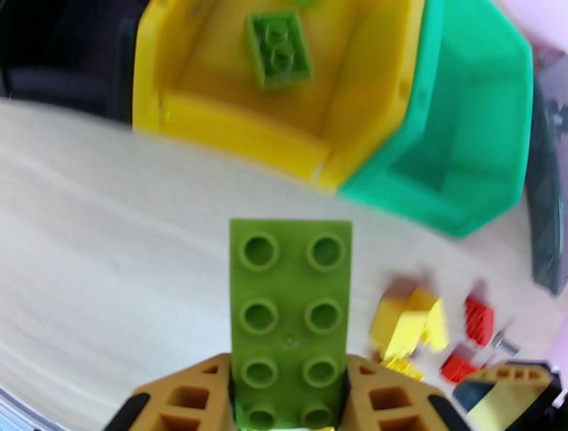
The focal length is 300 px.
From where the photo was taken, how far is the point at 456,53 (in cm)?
20.6

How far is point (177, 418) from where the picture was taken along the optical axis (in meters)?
0.055

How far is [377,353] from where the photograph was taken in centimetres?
24.9

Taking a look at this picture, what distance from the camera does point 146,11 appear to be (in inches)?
3.36

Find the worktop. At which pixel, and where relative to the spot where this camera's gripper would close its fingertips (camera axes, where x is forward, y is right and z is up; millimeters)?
[99,234], offset (82, -128, 39)

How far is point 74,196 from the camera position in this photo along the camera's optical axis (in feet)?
0.531

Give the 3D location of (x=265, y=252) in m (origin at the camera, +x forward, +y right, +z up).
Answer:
(0.073, -0.005, -0.007)

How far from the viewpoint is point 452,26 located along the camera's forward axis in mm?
171

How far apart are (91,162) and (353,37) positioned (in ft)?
0.653

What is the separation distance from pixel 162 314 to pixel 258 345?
149 mm

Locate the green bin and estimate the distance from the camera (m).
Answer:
(468, 142), 0.207 m

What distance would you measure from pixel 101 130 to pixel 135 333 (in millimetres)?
147

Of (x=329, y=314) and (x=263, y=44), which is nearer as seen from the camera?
(x=329, y=314)

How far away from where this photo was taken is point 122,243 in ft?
0.581

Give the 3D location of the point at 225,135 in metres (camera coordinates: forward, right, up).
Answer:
(0.144, -0.030, 0.043)

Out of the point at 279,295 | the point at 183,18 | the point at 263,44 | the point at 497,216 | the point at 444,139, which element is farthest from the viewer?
the point at 444,139

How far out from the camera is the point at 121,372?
0.193 metres

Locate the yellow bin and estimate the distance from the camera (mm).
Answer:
[234, 142], 148 mm

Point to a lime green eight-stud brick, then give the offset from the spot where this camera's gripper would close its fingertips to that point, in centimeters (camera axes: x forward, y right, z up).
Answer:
(291, 291), offset (-1.7, -0.1, 3.1)

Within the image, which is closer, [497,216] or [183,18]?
[183,18]

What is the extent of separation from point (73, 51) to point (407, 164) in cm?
26.5
